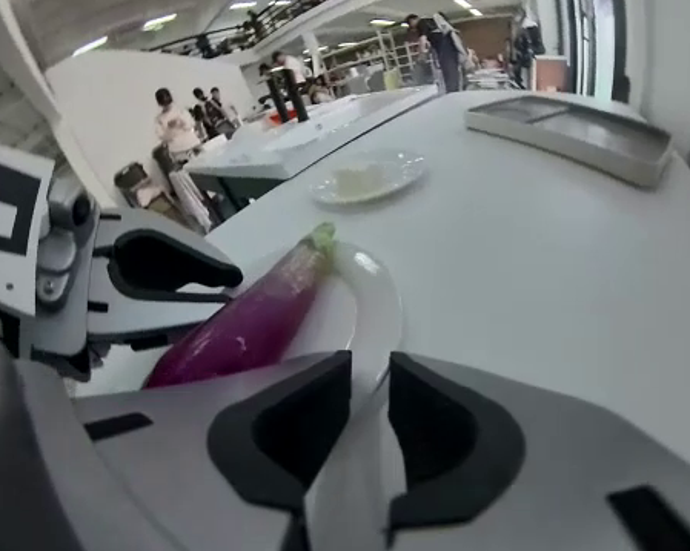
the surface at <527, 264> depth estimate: 130 mm
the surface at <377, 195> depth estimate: 232 mm
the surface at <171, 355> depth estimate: 128 mm
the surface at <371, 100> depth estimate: 720 mm
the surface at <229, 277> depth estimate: 184 mm
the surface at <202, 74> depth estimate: 3252 mm
